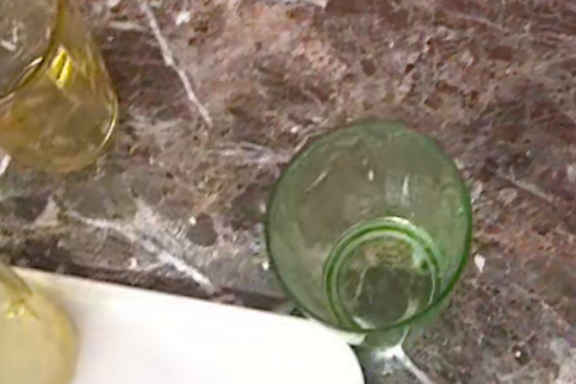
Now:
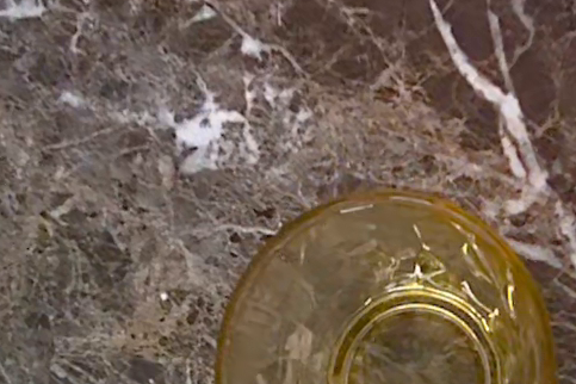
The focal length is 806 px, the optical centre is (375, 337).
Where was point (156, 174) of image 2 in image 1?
out of view
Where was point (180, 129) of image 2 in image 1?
out of view
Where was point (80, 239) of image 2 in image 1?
out of view
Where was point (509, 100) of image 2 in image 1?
out of view
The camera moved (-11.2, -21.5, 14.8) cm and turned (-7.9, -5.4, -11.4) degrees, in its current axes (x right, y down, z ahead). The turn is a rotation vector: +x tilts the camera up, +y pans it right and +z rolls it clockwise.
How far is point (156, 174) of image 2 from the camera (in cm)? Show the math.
Same point in image 1: out of view, so can't triangulate
Depth ≈ 30.4 cm
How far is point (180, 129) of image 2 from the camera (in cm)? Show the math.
Same point in image 1: out of view, so can't triangulate
Depth ≈ 30.4 cm
